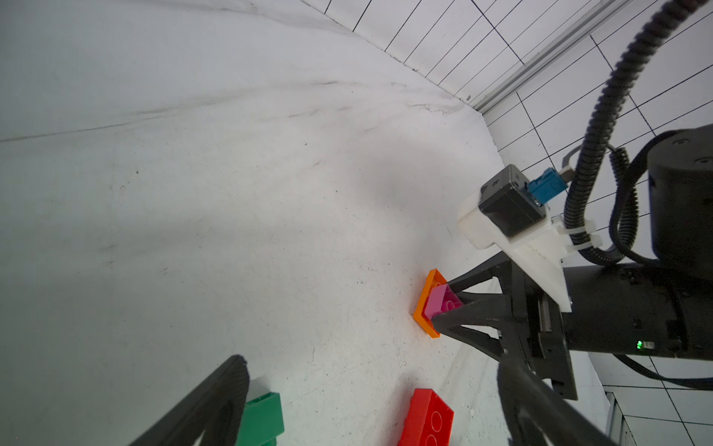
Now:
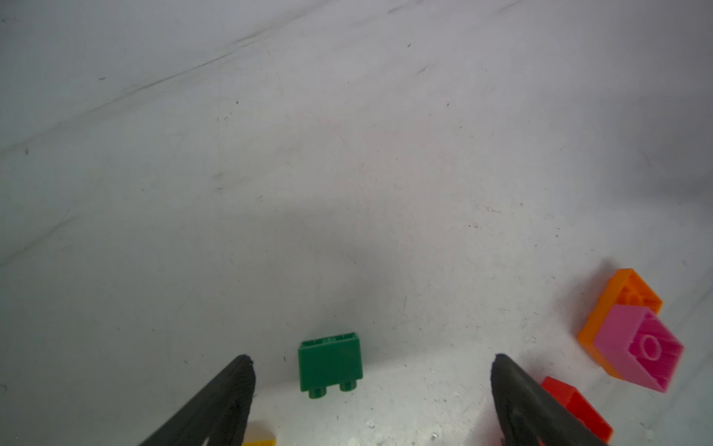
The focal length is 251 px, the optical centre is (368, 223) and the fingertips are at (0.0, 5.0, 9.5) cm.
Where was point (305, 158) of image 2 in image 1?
[215, 230]
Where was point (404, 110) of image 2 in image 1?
[304, 193]
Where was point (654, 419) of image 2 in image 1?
[472, 401]
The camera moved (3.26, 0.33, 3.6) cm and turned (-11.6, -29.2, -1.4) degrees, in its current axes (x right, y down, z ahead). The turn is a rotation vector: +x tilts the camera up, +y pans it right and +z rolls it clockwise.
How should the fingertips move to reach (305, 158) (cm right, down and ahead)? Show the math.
Same point in image 1: (215, 230)
Lens distortion: small
Without the rotation = (215, 230) rotated by (11.6, 29.2, 1.4) degrees = (358, 179)
Shift in x = 358 − 305 = 53 px
Pixels from centre = 358 − 368 = -10 px
Depth = (focal length × move right − pixels from centre × move ahead) / shift = (251 × 3.26 − (-10) × 3.6) / 53 = (818.26 − (-36)) / 53 = 854.26 / 53 = 16.1 cm
Right of the camera ≈ -4.1 cm
Down from the camera ≈ -3.9 cm
Offset = (right, down, depth) − fingertips = (-4.1, -3.9, 16.1) − (0.0, 5.0, 9.5) = (-4.1, -8.9, 6.6) cm
Would the fingertips close on that exact spot? no
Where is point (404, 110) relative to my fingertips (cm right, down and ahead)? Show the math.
Same point in image 1: (304, 193)
Lens distortion: small
Without the rotation = (304, 193) rotated by (11.6, 29.2, 1.4) degrees = (437, 138)
Shift in x = 437 − 404 = 33 px
Pixels from centre = 437 − 368 = 69 px
Depth = (focal length × move right − pixels from centre × move ahead) / shift = (251 × 3.26 − 69 × 3.6) / 33 = (818.26 − 248.4) / 33 = 569.86 / 33 = 17.3 cm
Right of the camera ≈ 2.4 cm
Down from the camera ≈ -7.3 cm
Offset = (right, down, depth) − fingertips = (2.4, -7.3, 17.3) − (0.0, 5.0, 9.5) = (2.4, -12.3, 7.8) cm
Would the fingertips close on that exact spot? no
